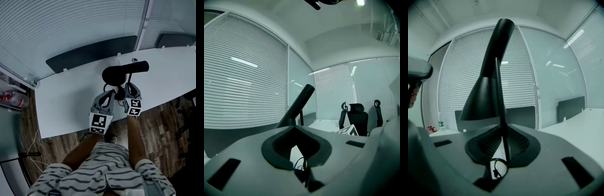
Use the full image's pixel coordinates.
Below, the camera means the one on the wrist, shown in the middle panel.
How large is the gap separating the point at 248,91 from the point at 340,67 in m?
2.11

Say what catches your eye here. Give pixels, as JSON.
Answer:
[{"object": "thin black cable", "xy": [302, 168]}, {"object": "chair", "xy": [357, 116]}]

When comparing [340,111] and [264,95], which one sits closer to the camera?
[264,95]

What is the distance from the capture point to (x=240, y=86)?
296mm

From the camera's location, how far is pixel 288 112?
0.651 feet

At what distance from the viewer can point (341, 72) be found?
1446 mm

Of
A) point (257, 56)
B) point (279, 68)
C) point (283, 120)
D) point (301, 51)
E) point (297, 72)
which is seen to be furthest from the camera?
point (301, 51)

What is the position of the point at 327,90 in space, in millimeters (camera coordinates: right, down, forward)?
(742, -214, 1641)

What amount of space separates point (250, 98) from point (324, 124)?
134.8 cm

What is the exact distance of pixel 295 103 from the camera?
20.4cm

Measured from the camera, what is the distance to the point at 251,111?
14.43 inches

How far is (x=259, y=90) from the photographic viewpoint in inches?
17.40

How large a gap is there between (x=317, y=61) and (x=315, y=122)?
187.5cm

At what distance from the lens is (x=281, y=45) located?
734mm

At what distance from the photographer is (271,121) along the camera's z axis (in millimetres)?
508

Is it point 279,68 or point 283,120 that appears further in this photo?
point 279,68

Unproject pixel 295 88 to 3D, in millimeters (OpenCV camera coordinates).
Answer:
(-101, -160, 930)

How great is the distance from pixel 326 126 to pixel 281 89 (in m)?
1.07
